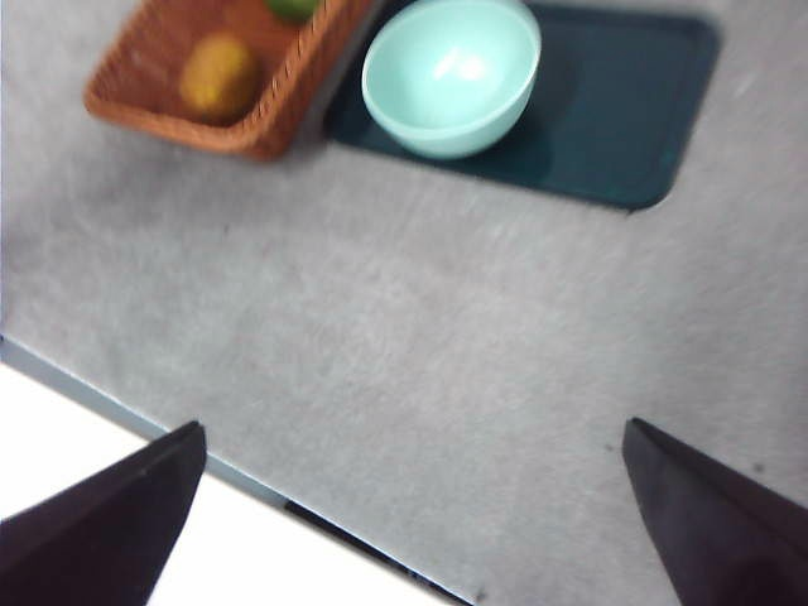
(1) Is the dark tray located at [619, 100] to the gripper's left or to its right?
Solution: Right.
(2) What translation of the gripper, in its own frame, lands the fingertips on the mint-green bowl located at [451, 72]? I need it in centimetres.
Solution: Right: 2.8 cm, up: 7.7 cm, forward: 36.1 cm.
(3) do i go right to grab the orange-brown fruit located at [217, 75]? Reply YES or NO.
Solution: NO.
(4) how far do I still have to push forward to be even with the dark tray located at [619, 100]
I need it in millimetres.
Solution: 314 mm.
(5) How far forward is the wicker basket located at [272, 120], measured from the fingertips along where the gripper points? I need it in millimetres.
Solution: 320 mm.
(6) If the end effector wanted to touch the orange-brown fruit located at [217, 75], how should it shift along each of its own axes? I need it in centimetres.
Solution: Left: 15.1 cm, up: 7.5 cm, forward: 36.9 cm.
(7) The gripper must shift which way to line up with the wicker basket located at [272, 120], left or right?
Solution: Left.
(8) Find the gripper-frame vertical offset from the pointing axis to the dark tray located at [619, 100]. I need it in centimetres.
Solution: Up: 5.9 cm.
